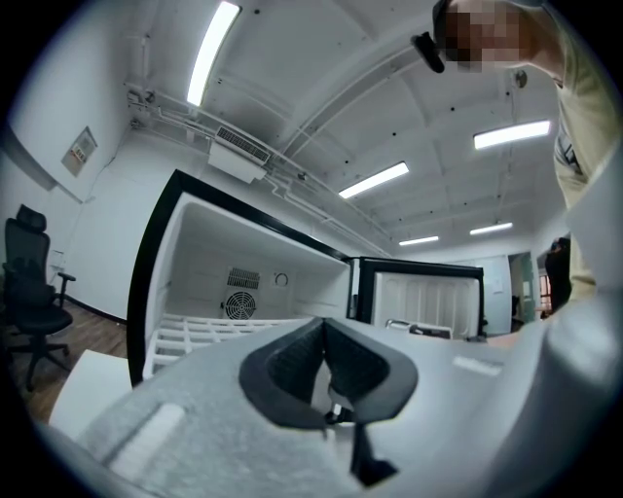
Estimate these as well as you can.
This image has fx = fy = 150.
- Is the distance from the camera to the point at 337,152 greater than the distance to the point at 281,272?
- Yes.
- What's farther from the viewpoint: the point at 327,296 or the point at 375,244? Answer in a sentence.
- Given the point at 327,296 and the point at 375,244, the farther one from the lens is the point at 375,244.
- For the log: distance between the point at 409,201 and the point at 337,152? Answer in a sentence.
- Between the point at 409,201 and the point at 337,152, the distance is 8.0 feet.
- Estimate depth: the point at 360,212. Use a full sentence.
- The camera's distance to the point at 360,212 comes out to 11.2 feet.
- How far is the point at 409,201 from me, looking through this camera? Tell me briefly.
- The point at 409,201 is at a depth of 11.5 feet.
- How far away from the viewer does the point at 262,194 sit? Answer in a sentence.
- The photo places the point at 262,194 at a depth of 9.4 feet.
